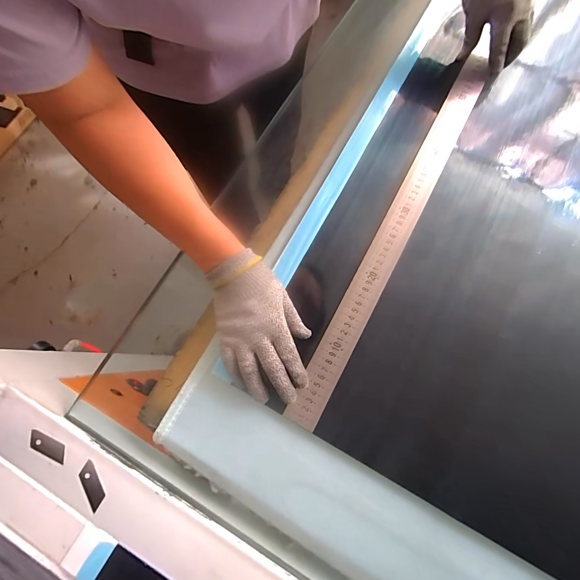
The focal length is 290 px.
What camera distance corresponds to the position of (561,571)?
27.6 cm

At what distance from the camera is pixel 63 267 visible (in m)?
1.169

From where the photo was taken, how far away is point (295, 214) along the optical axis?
1.323 ft

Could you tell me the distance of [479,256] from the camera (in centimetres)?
38.5

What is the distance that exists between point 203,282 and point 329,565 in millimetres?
1012

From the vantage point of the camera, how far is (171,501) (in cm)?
31.3

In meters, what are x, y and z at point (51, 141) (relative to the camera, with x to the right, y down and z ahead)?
(-1.069, -0.667, 1.313)

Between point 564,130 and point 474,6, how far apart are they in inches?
48.42

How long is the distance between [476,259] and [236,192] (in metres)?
0.334

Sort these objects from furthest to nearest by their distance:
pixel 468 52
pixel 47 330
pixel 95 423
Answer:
pixel 47 330
pixel 468 52
pixel 95 423

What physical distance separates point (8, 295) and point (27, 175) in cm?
52.9

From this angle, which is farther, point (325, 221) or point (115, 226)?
point (115, 226)

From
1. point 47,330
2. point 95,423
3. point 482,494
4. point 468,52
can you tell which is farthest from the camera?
point 47,330

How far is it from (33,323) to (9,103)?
37.33 inches

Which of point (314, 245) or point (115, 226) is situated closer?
point (314, 245)

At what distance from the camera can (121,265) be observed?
116.6 centimetres

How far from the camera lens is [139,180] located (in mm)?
311

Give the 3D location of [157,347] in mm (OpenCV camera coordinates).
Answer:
(-491, 212, 1085)

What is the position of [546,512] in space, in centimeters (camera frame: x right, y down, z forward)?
(25.7, 22.3, 29.4)

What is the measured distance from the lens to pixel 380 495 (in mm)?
326

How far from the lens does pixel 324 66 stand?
1.491 ft

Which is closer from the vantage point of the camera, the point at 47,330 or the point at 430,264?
the point at 430,264

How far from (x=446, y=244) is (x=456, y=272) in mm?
40
